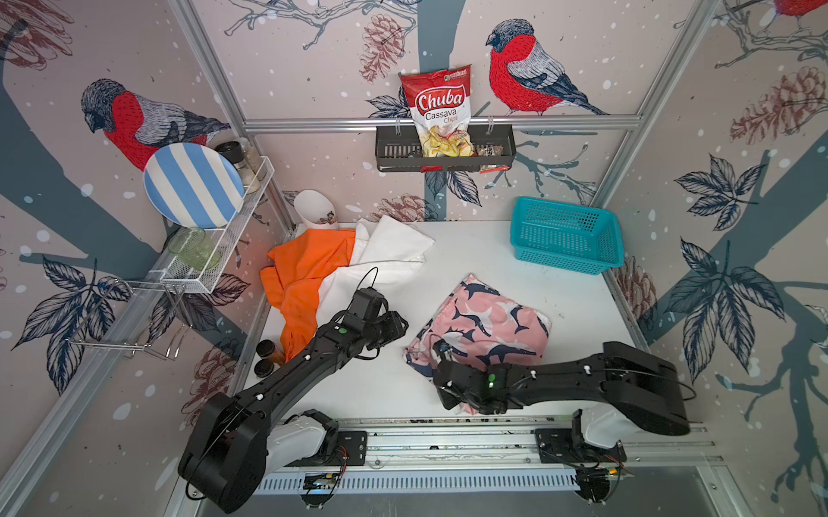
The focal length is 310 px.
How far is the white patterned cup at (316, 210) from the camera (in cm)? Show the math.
Physical size ≈ 12.1 cm
Opposite edges: (304, 222), (327, 199)
Apparent size = √((327 - 304)² + (222 - 199)²) = 33 px
Distance = focal length · physical size / apparent size = 310 · 12.1 / 33 = 113.7 cm
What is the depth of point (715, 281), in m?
0.74
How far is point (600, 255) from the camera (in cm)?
110.5
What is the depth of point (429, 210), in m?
1.25
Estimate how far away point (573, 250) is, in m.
1.15
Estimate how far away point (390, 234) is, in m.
1.15
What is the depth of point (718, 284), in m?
0.73
